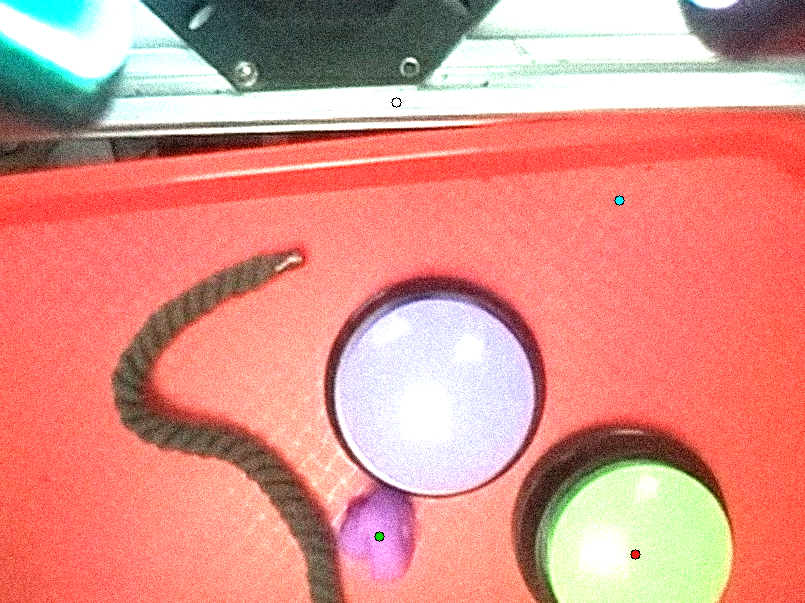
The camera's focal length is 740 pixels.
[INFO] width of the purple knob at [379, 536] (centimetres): 2.9
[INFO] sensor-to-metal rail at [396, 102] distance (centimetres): 28.2
